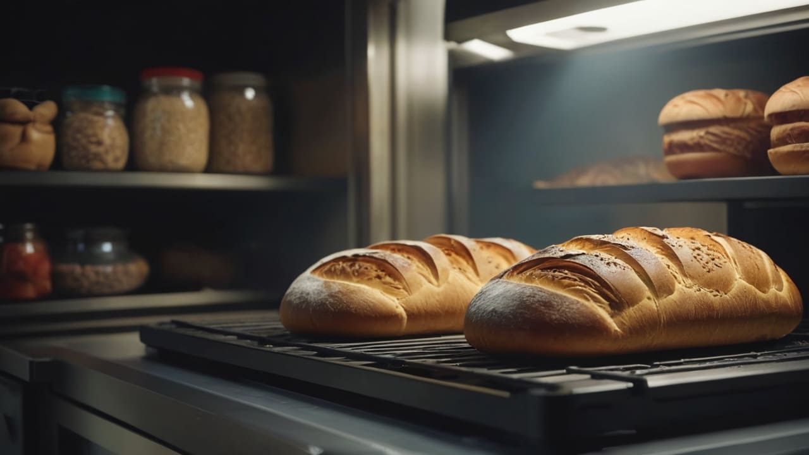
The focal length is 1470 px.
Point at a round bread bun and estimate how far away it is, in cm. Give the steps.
Pixel: (713, 105)
Edges: (660, 111), (766, 100)
Apparent size = sqrt((766 - 660)^2 + (111 - 100)^2) = 107 px
Real size: about 11.9 cm
Distance from the camera = focal length * real size / apparent size = 1470 * 11.9 / 107 = 163.5 cm
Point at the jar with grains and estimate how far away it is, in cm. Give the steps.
Pixel: (170, 121)
Edges: (170, 68), (170, 170)
Apparent size = 170 - 68 = 102 px
Real size: about 13.9 cm
Distance from the camera = focal length * real size / apparent size = 1470 * 13.9 / 102 = 200.3 cm
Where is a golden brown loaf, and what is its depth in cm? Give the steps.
Pixel: (633, 296)
Edges: (468, 308), (794, 284)
Apparent size = sqrt((794 - 468)^2 + (308 - 284)^2) = 327 px
Real size: about 30.1 cm
Distance from the camera = focal length * real size / apparent size = 1470 * 30.1 / 327 = 135.3 cm
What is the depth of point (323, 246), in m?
2.10
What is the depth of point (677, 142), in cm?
166.3
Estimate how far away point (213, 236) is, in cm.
223.6
